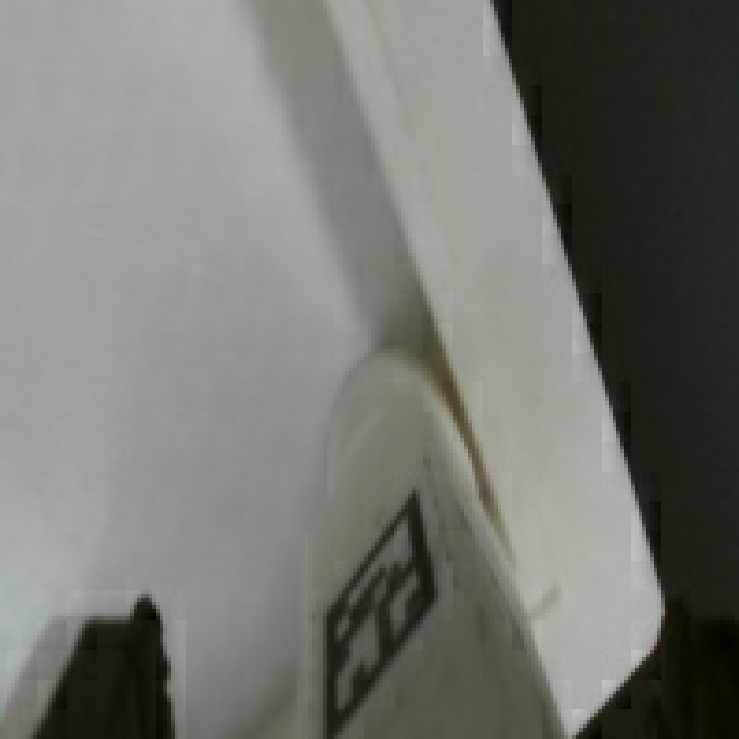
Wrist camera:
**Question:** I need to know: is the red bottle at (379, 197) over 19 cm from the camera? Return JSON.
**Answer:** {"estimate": null}

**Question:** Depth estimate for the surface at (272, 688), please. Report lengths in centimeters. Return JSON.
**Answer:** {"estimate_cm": 16.0}

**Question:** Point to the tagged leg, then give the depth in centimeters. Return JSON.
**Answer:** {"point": [417, 562], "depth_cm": 8.8}

